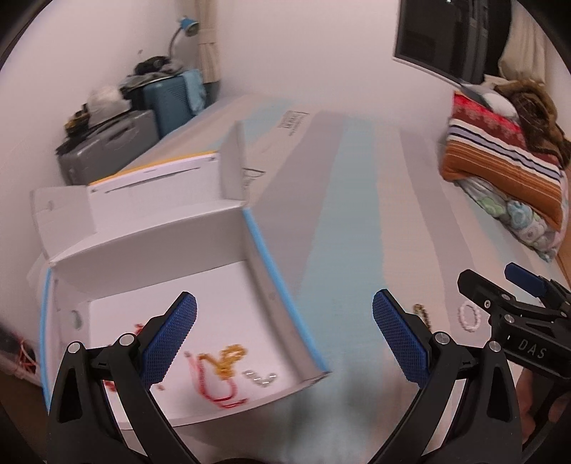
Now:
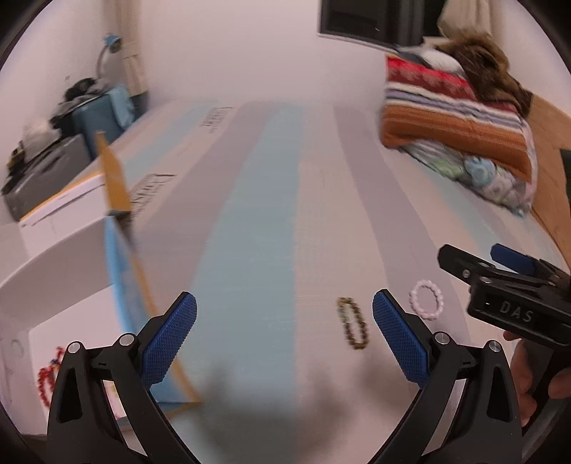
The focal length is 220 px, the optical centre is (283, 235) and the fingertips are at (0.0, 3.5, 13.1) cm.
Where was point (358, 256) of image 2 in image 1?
[426, 273]
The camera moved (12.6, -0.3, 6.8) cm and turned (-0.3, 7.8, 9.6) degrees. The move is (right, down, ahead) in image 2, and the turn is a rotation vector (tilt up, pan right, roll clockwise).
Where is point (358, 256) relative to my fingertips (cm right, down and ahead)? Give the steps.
Match in image 1: (426, 273)
Lens distortion: too large to triangulate
Depth ≈ 34.9 cm
Right of the camera ≈ 12.4 cm
Down from the camera ≈ 3.5 cm
From the fingertips = (right, down, depth) - fingertips = (12.4, 3.5, 34.9) - (0.0, 3.5, 13.1) = (12.4, 0.0, 21.8) cm
Between the fingers? no
